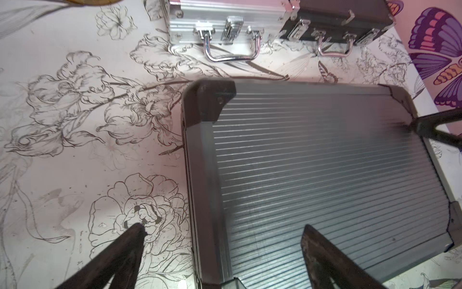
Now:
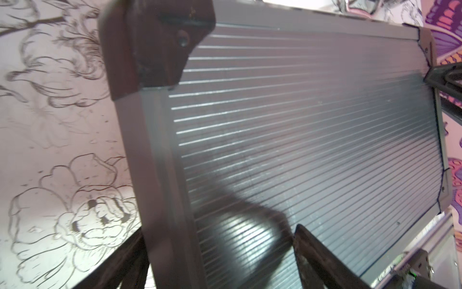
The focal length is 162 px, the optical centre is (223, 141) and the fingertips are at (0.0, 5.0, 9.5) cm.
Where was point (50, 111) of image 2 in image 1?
[116, 147]
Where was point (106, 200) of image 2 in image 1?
[146, 206]
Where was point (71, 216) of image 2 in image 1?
[124, 217]
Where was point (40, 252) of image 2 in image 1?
[103, 242]
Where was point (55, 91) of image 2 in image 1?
[120, 135]
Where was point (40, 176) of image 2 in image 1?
[108, 189]
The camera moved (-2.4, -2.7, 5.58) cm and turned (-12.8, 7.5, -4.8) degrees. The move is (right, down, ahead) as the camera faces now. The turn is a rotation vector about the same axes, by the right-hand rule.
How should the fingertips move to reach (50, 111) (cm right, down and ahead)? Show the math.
Same point in image 1: (116, 147)
Lens distortion: small
Without the rotation = (116, 147) rotated by (12.8, -7.5, 4.8) degrees = (81, 98)
Parallax in x = 81 - 50 = 31 px
Pixels from centre = 81 - 223 = -142 px
Depth = (focal length * move right - pixels from centre * move ahead) / parallax = (162 * (-2.4) - (-142) * 5.58) / 31 = (-388.8 - (-792.36)) / 31 = 403.56 / 31 = 13.0 cm
Right of the camera ≈ -13.9 cm
Down from the camera ≈ -2.2 cm
From the fingertips = (right, down, depth) - fingertips = (-13.9, -2.2, 13.0) - (0.0, 5.0, 9.5) = (-13.9, -7.2, 3.5) cm
Between the fingers? no
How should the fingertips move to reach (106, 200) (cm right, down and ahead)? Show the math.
Same point in image 1: (146, 206)
Lens distortion: small, but non-square pixels can throw off triangulation
Depth by eye ≈ 14.0 cm
Right of the camera ≈ -10.0 cm
Down from the camera ≈ 4.8 cm
From the fingertips = (right, down, depth) - fingertips = (-10.0, 4.8, 14.0) - (0.0, 5.0, 9.5) = (-10.0, -0.2, 4.5) cm
Between the fingers? no
